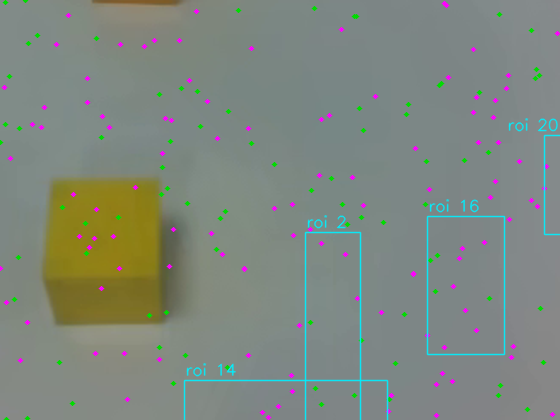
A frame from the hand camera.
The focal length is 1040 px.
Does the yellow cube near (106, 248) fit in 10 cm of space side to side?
Yep.

